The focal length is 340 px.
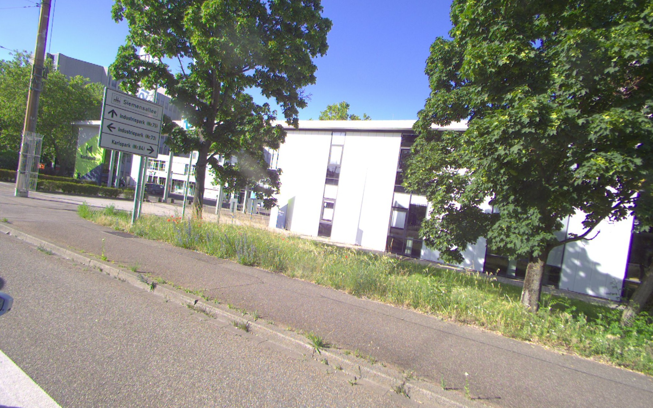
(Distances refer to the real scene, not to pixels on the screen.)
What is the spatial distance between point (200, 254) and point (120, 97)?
597cm

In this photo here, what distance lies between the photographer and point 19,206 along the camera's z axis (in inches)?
558

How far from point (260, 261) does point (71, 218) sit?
8945 mm

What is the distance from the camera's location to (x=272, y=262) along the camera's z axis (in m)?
7.81

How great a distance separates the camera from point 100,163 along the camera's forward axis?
147ft

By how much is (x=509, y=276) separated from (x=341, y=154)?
13.0 metres

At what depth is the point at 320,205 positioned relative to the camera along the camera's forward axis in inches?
983

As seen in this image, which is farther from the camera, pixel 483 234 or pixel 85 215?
pixel 85 215

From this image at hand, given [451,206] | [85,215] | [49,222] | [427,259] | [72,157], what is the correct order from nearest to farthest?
[451,206]
[49,222]
[85,215]
[427,259]
[72,157]

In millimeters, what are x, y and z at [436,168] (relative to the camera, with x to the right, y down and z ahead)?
(3103, -1226, 9620)

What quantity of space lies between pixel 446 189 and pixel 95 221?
1193 cm

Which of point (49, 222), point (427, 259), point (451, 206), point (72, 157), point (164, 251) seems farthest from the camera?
point (72, 157)

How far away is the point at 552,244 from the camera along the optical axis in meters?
7.29

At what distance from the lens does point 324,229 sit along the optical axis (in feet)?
94.0

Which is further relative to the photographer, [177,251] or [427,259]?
[427,259]

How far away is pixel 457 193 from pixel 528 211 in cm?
241

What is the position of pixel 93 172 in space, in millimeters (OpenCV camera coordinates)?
(-31433, -5216, 45002)

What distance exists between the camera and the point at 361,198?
2331 centimetres

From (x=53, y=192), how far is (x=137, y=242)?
24.7 metres

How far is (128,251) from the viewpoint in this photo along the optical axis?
297 inches

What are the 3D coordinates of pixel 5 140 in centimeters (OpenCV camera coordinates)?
(-4329, -938, 4511)

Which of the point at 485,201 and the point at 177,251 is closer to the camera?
the point at 177,251

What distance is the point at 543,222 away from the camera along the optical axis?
7.40m
